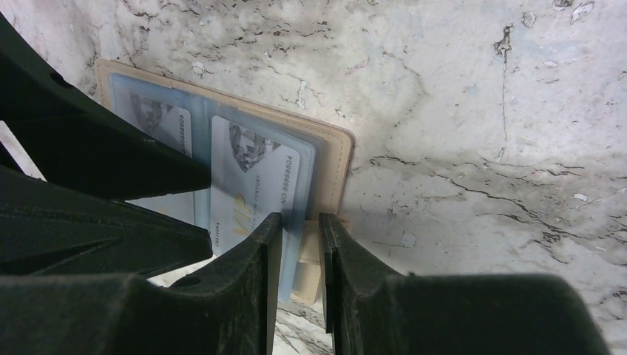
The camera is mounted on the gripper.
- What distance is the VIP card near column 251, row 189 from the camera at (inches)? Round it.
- around 6 inches
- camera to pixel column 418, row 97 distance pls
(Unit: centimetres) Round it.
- around 12 centimetres
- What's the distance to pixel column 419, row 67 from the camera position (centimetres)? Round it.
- around 11 centimetres
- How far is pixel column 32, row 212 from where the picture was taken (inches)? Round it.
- around 4 inches
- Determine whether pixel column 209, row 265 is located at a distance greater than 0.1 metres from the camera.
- no
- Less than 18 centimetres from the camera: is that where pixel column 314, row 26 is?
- yes
